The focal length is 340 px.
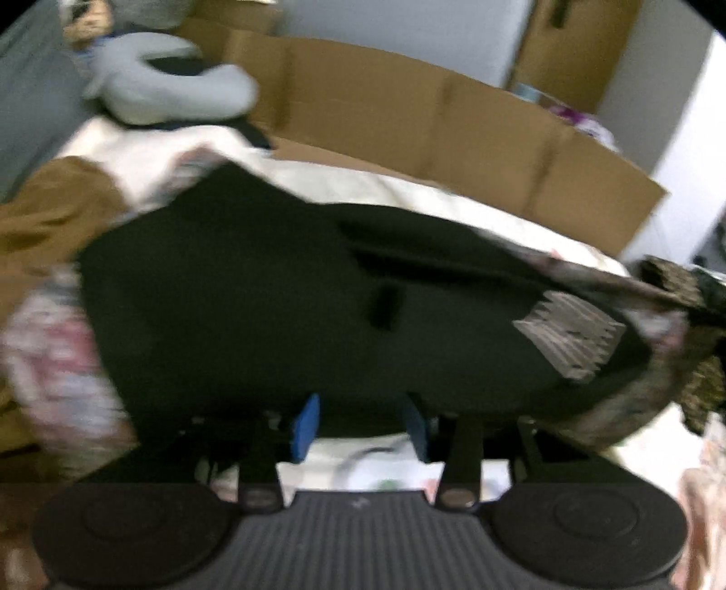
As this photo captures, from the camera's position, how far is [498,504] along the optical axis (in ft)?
0.169

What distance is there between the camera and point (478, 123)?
486 millimetres

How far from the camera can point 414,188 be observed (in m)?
0.518

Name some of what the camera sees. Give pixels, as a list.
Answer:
- black garment [282,309]

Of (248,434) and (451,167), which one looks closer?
(248,434)

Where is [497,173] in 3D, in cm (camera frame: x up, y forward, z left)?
(25.2, 53.4, -25.6)

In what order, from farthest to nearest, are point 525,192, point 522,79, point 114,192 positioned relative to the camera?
point 522,79
point 525,192
point 114,192

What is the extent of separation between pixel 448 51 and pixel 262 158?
38.4 centimetres

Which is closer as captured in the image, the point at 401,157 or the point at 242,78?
the point at 242,78

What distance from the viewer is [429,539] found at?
0.148ft

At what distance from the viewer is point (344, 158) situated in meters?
0.589

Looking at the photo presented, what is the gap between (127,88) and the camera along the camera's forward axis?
32.4cm

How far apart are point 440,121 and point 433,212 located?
18.8cm

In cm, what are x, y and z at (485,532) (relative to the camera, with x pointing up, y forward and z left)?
(-3.8, 4.5, -2.2)

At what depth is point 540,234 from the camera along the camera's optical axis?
52.5 centimetres

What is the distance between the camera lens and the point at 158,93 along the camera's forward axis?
0.351 m

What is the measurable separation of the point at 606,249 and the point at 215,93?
0.770 metres
